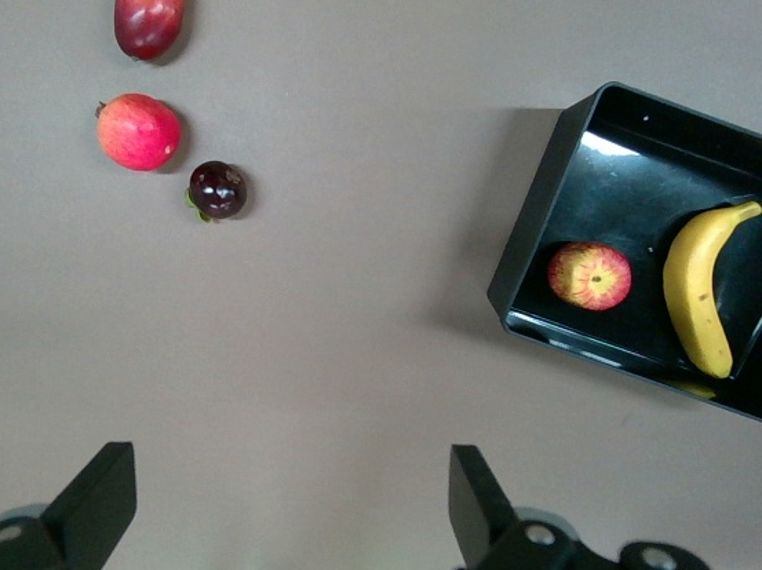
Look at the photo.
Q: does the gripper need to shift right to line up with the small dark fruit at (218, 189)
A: no
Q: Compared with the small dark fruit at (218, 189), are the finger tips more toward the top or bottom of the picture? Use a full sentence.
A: The finger tips are closer to the bottom edge than the small dark fruit at (218, 189).
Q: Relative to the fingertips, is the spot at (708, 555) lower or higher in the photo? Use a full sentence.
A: The spot at (708, 555) is lower in the photo.
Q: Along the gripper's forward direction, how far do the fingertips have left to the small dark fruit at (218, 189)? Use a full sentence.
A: The remaining forward travel before the fingers are even with the small dark fruit at (218, 189) is 0.391 meters.
